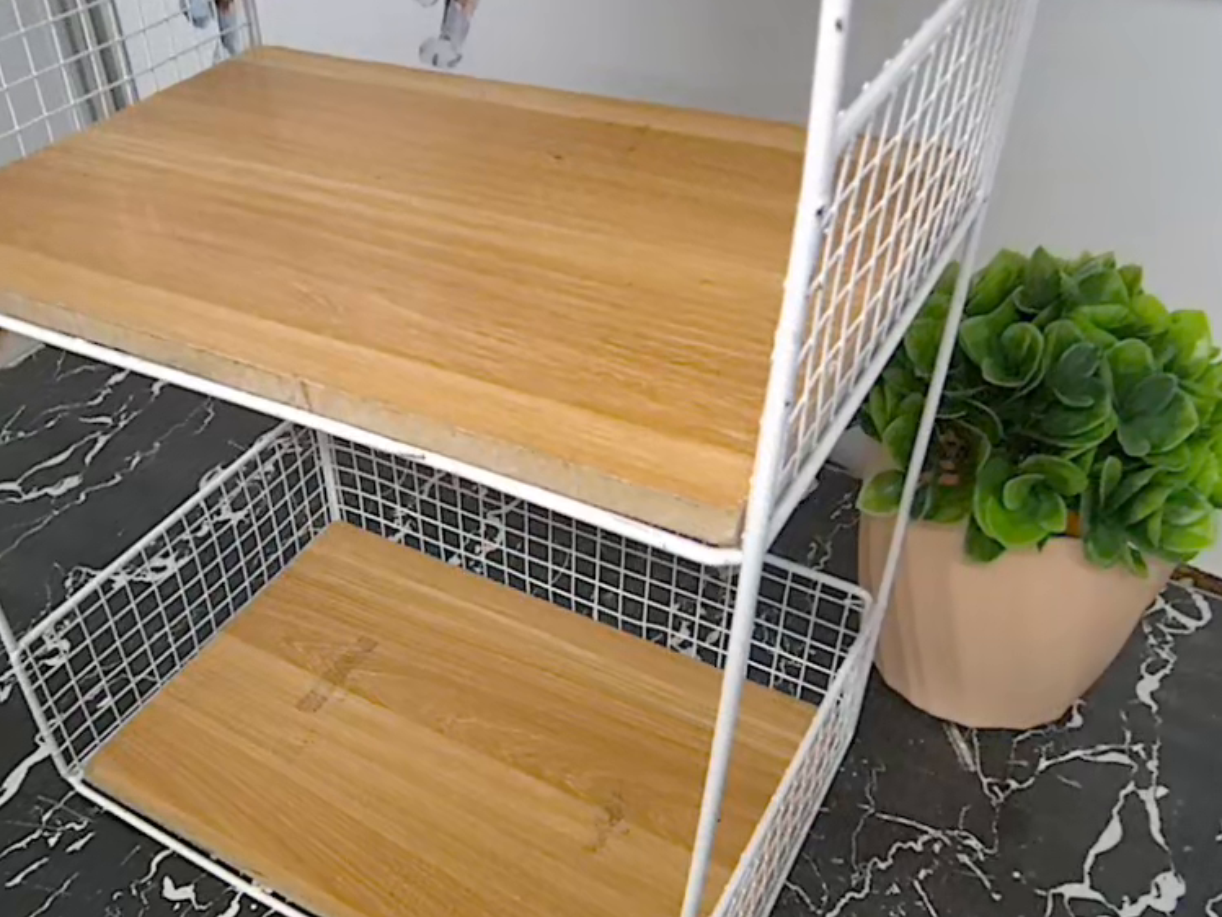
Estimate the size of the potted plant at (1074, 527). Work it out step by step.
Real span ≈ 17.9 cm
Opposite edges: (1019, 726), (1142, 288)
Apparent span = √((1142 − 1019)² + (726 − 288)²) = 455 px
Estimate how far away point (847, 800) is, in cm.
47.9
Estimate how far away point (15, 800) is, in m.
0.501
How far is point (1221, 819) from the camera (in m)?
0.464
